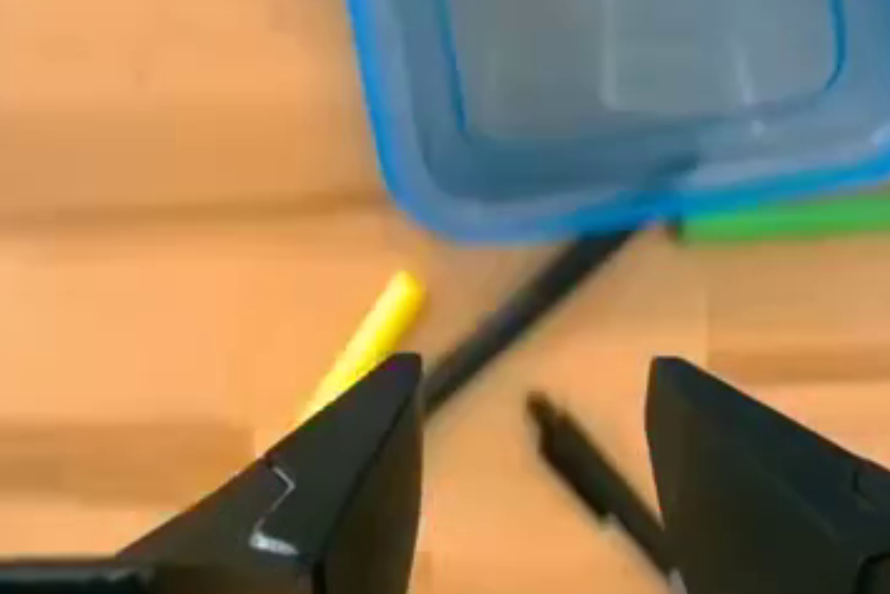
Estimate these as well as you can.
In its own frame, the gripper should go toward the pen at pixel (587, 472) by 2.8 centimeters right and 9.6 centimeters down.
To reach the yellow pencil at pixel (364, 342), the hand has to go left.
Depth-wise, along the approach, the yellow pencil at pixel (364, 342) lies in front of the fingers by 11.8 centimeters.
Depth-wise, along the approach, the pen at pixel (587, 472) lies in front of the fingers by 11.7 centimeters.
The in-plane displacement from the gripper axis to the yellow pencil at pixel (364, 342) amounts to 3.9 centimeters left and 5.2 centimeters down.
